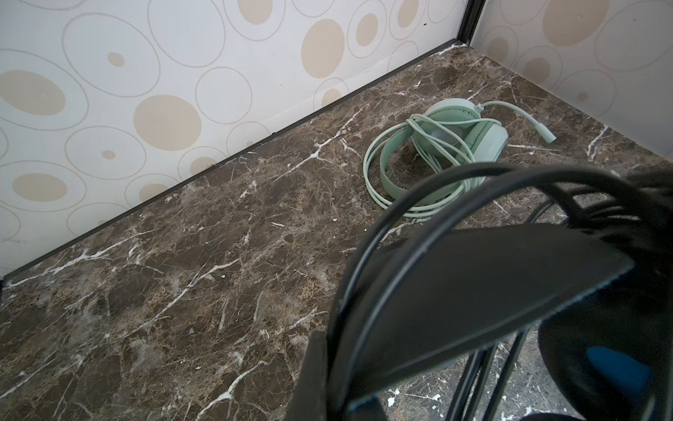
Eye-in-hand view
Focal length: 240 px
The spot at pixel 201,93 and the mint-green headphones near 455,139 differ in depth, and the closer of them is the mint-green headphones near 455,139.
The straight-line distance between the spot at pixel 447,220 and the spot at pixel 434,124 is 367 mm.
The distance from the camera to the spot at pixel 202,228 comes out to 438 mm.
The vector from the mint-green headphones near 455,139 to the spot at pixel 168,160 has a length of 534 mm.
